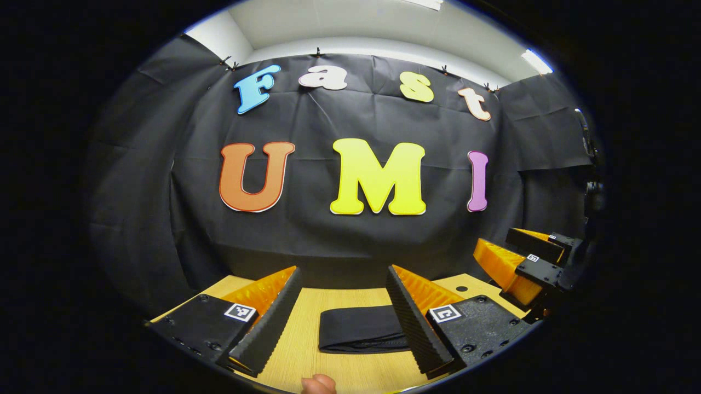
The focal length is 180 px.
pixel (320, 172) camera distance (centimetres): 53.9
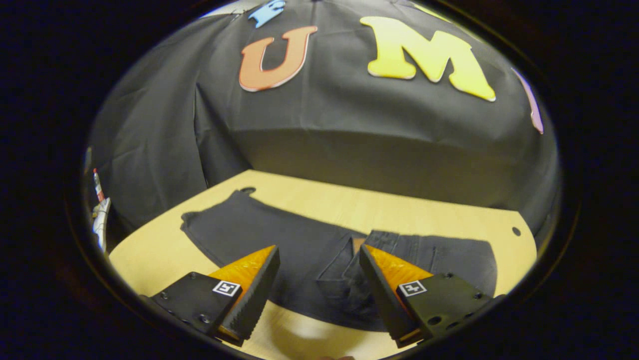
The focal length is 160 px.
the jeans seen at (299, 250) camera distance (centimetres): 24.5
